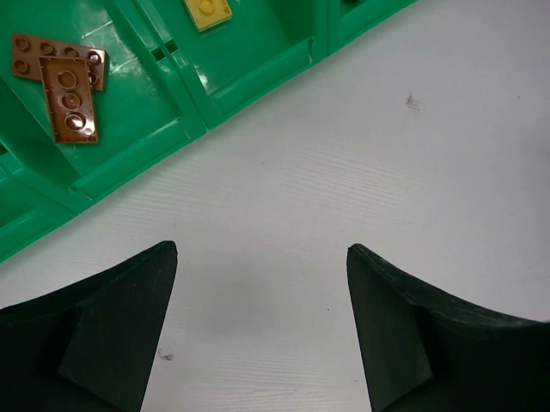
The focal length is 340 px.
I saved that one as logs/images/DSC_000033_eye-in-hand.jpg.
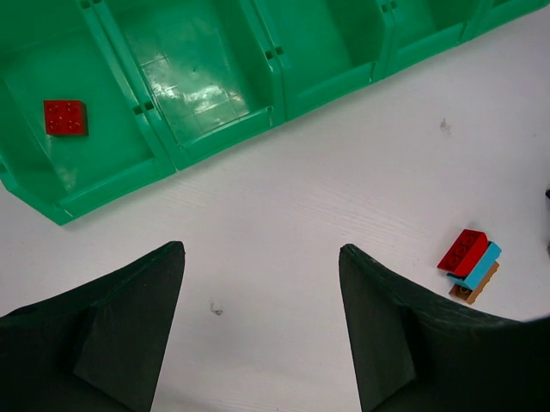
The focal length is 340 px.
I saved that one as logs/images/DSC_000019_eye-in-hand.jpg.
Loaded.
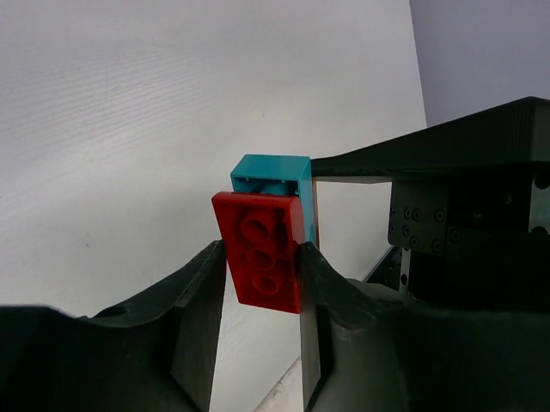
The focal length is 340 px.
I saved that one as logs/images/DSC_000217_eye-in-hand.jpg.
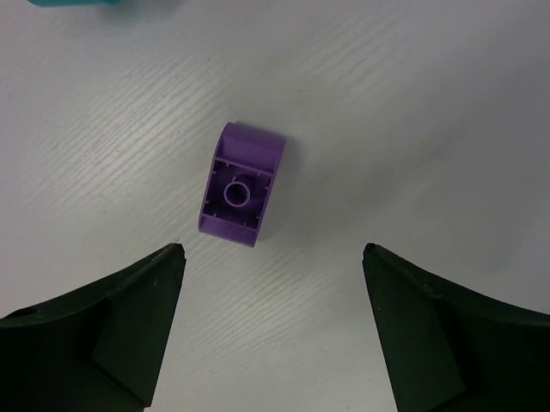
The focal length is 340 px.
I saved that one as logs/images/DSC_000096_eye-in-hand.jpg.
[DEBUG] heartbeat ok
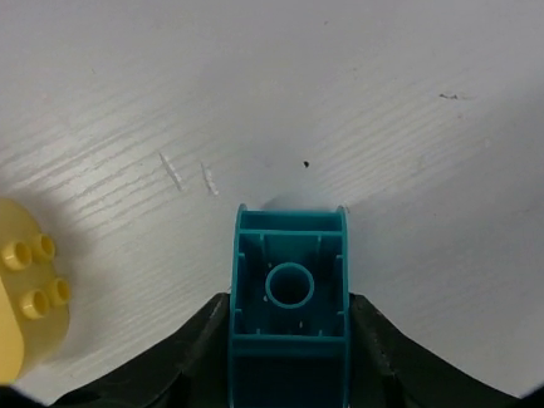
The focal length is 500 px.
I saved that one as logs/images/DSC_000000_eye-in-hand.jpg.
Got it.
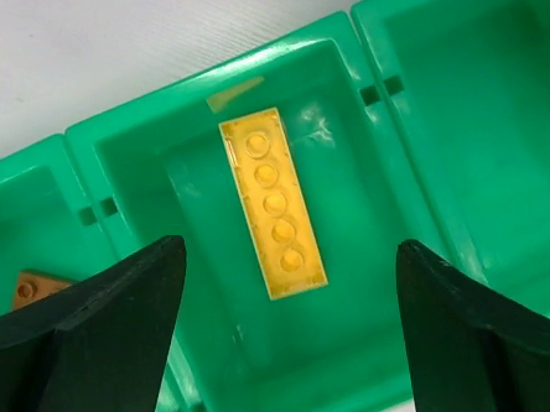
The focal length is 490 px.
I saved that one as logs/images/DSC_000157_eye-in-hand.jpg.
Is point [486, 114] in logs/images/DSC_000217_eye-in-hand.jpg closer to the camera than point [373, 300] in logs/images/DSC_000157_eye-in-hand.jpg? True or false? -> True.
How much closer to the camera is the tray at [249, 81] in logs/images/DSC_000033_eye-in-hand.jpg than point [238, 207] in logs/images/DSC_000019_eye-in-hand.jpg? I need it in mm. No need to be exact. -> 113
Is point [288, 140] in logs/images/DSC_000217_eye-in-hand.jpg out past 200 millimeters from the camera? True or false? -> True.
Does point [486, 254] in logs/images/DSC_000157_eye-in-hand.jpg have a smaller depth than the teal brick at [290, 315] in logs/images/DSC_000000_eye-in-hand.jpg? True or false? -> False.
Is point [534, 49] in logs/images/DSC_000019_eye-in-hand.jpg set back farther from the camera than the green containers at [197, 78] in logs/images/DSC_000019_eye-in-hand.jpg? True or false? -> True.
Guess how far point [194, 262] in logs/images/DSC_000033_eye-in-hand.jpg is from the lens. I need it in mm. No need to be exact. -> 318
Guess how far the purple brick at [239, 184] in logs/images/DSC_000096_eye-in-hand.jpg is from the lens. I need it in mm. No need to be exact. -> 172
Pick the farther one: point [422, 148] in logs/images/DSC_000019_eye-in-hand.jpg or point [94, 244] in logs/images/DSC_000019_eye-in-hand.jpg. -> point [422, 148] in logs/images/DSC_000019_eye-in-hand.jpg
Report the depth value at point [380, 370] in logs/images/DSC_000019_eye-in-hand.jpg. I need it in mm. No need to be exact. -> 91
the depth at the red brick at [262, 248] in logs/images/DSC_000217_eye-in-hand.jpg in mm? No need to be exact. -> 140
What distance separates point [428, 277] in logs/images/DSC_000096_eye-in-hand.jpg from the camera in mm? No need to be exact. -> 100
